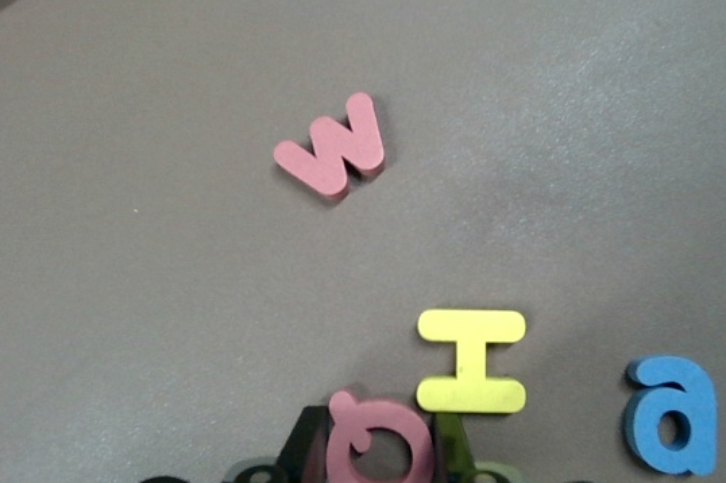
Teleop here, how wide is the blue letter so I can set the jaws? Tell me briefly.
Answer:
2.5 centimetres wide.
